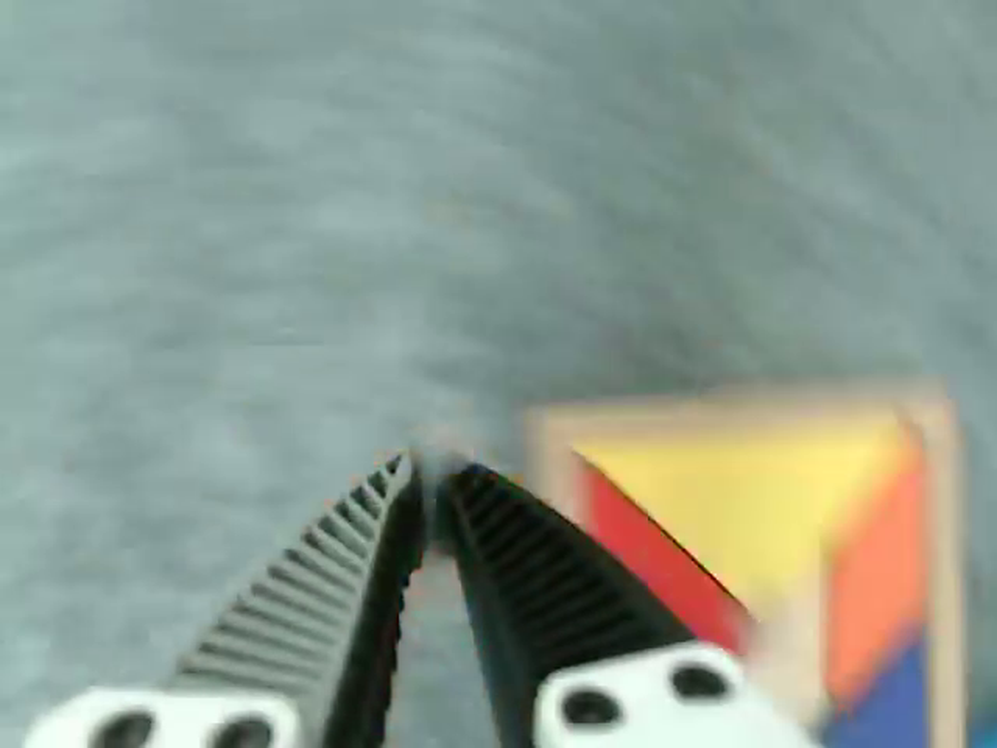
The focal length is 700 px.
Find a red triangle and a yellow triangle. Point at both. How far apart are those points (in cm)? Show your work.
Red triangle: at (617, 522), depth ≈ 18.7 cm
Yellow triangle: at (756, 499), depth ≈ 19.3 cm
Difference across the image ≈ 3.9 cm
Depth difference = 19.3 - 18.7 = 0.6 cm
Distance = √(difference across the image² + depth difference²) = √(3.9² + 0.6²) = 3.9 cm
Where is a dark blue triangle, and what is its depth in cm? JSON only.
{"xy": [891, 716], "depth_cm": 19.8}
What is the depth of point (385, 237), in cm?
18.3
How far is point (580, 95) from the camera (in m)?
0.190
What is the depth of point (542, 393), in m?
0.189
